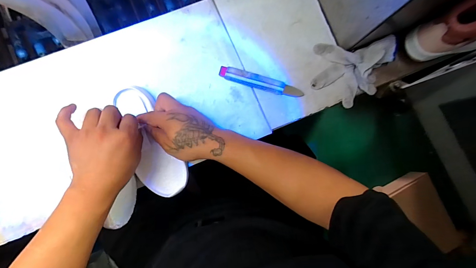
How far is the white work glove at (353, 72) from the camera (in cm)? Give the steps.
Edge pixels: (313, 50), (395, 50)
Actual span across the line of sight ≈ 16.3 cm
Apparent span = 395 - 313 = 82 px
Focal length ≈ 250 px
Depth = focal length · actual span / apparent span = 250 · 16.3 / 82 = 49.7 cm
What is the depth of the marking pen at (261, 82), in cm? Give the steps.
Edge pixels: (219, 70), (304, 94)
Actual span across the line of sight ≈ 17.0 cm
Apparent span = √((304 - 219)² + (94 - 70)²) = 88 px
Depth = focal length · actual span / apparent span = 250 · 17.0 / 88 = 48.3 cm
